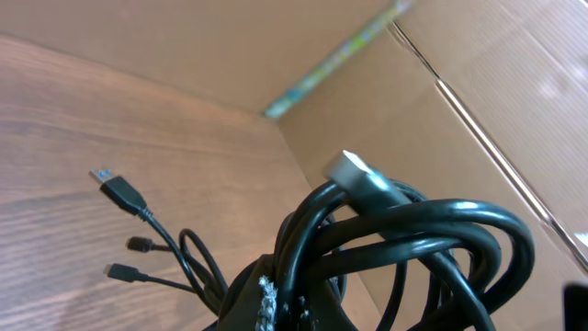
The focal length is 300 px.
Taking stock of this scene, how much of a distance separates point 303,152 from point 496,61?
0.53 metres

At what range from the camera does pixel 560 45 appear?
604mm

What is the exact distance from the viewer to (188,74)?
64.1 cm

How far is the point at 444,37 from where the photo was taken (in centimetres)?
71.5

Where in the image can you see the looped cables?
(413, 234)

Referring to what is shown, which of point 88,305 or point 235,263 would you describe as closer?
point 88,305

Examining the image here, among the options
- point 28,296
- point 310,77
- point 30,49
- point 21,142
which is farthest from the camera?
point 310,77

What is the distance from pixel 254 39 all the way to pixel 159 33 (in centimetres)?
19.6

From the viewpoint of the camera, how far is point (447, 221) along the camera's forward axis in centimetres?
8.3

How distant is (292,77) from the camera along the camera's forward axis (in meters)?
0.83

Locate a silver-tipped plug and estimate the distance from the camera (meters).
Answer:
(354, 170), 0.084 meters

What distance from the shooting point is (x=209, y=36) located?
1.902ft

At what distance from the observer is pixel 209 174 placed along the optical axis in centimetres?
57.2

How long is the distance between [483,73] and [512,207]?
304 millimetres

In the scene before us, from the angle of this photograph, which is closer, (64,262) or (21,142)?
(64,262)

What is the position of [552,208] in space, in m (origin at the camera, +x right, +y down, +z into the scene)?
(0.523, 0.086, 0.599)

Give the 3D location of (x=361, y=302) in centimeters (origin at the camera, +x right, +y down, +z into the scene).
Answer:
(16.3, 33.4, 72.6)

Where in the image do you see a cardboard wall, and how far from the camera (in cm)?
(459,74), 69.6 cm

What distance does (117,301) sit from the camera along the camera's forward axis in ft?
1.08

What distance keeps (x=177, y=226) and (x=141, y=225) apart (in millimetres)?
56
